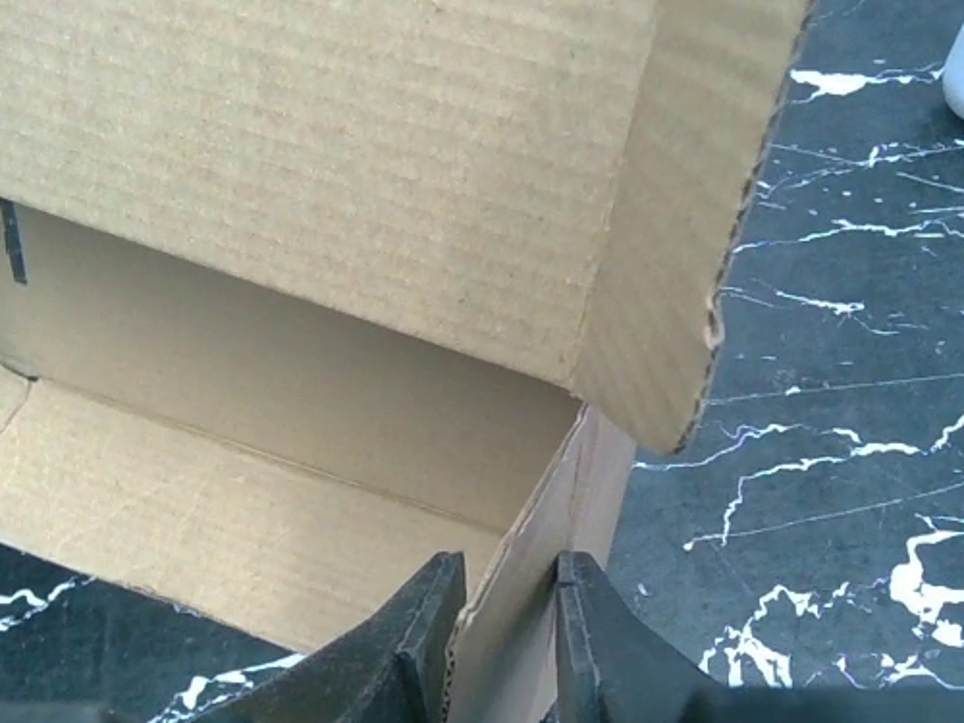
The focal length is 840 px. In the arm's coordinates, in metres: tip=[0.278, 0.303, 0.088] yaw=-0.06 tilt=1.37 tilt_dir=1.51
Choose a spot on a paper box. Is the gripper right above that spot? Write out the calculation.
Paper box: at (243, 380)
Spot straight below the gripper: (513, 673)
Error right in the picture: about -0.069 m
Error up in the picture: about 0.069 m
Picture right, in the arm's axes = (cos(yaw), sin(yaw)) = (cos(-0.06), sin(-0.06)) = (0.998, -0.060)
Picture up, in the arm's axes = (-sin(yaw), cos(yaw)) = (0.060, 0.998)
Move = error right * picture right + error up * picture up = -0.069 * (0.998, -0.060) + 0.069 * (0.060, 0.998) = (-0.065, 0.073) m
Target = tip + move = (0.278, 0.303) + (-0.065, 0.073) = (0.213, 0.376) m
Distance to move = sqrt((-0.065)^2 + 0.073^2) = 0.098 m
Lined up (within 0.02 m)? 0.098 >= 0.02, so no
